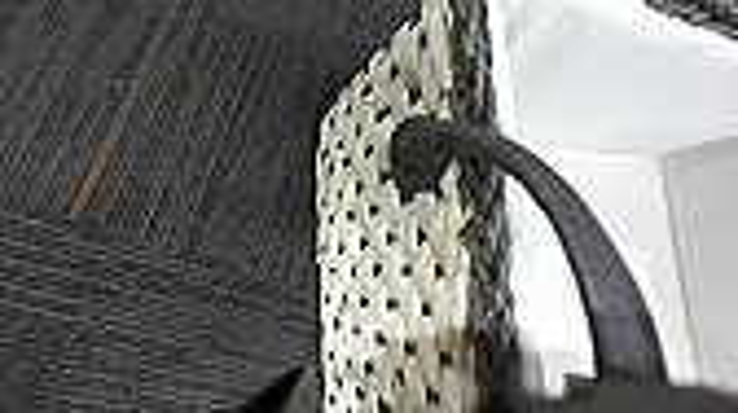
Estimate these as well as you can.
depth check: the point at (661, 169) vs the point at (647, 107), which is farther
1) the point at (661, 169)
2) the point at (647, 107)
1) the point at (661, 169)
Guess how far the point at (191, 37) is from the lens.
1) 40.1 centimetres
2) 12.1 centimetres
3) 18.1 centimetres
4) 26.9 centimetres
4) 26.9 centimetres
quick check: the point at (621, 292) or the point at (125, 98) closer to cam?
1) the point at (621, 292)
2) the point at (125, 98)
1) the point at (621, 292)
